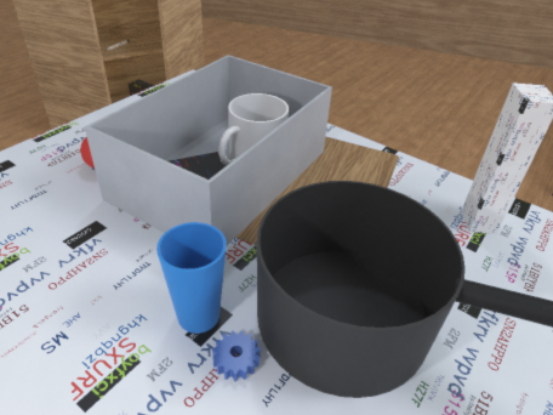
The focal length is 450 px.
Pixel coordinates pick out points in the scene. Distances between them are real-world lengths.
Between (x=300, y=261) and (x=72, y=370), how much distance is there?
0.906 ft

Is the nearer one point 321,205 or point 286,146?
point 321,205

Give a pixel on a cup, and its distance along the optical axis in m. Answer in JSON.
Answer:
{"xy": [195, 284], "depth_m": 0.428}

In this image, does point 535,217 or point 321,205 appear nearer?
point 321,205

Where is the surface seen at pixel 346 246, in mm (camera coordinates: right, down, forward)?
(89, 50, 580)

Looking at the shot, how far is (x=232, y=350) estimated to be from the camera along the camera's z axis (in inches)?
18.45

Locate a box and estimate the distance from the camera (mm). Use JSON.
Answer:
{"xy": [508, 155], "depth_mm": 552}

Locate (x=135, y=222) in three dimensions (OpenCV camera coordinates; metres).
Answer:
(-0.192, 0.020, 0.617)

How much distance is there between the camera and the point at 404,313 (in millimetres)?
518

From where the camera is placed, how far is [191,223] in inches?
18.13

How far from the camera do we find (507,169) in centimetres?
56.5

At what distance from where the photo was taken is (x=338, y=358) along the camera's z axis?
402 millimetres

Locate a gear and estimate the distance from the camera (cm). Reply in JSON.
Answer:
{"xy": [235, 363], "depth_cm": 45.2}

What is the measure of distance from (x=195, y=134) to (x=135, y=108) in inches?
6.13

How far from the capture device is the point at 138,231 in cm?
60.5

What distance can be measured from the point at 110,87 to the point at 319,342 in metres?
2.037

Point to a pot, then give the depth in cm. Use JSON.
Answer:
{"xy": [382, 283], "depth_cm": 55.0}

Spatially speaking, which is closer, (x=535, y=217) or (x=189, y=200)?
(x=189, y=200)

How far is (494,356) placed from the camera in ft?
1.602

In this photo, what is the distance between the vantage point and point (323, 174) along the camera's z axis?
28.41 inches

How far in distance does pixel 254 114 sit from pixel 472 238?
1.235 feet
